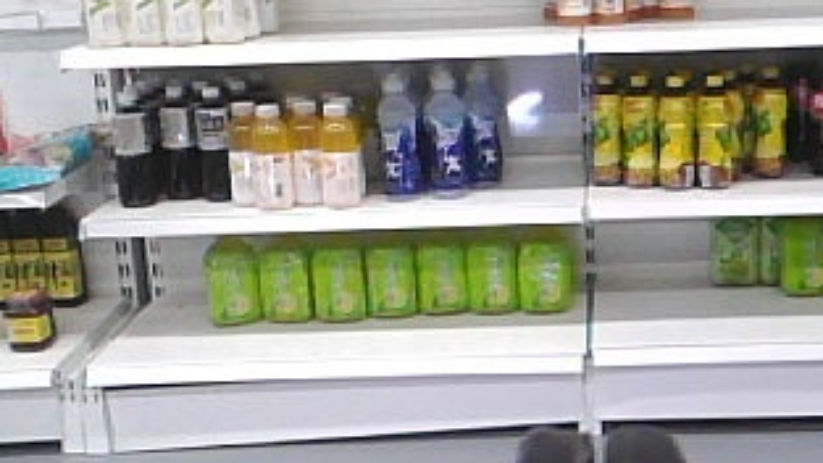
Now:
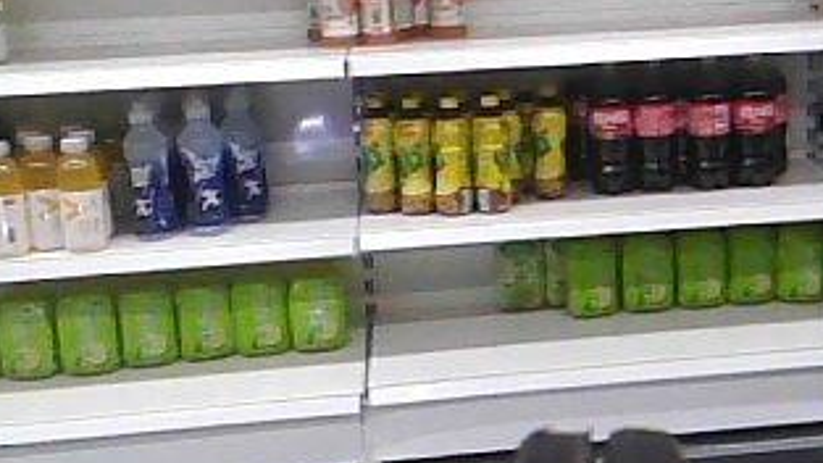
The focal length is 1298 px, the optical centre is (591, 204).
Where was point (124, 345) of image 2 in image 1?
[370, 297]
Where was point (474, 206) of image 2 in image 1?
[695, 182]
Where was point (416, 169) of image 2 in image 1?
[642, 144]
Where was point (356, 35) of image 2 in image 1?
[589, 15]
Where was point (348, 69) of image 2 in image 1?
[582, 46]
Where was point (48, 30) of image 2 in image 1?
[315, 4]
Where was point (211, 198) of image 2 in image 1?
[453, 164]
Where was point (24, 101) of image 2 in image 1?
[292, 68]
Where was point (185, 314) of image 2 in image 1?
[424, 271]
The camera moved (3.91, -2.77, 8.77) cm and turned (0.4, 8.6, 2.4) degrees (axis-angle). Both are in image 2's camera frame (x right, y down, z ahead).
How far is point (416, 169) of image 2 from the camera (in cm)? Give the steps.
Match in image 1: (642, 144)
Lens distortion: small
With the camera's turn undone = (642, 144) rotated by (-0.4, -8.6, -2.4) degrees = (444, 155)
Shift in x = 444 − 416 = 28 px
Pixels from centre = 444 − 591 = -147 px
Depth = (focal length × move right − pixels from centre × move ahead) / shift = (1298 × 3.91 − (-147) × 8.77) / 28 = (5075.18 − (-1289.19)) / 28 = 6364.37 / 28 = 227.3 cm
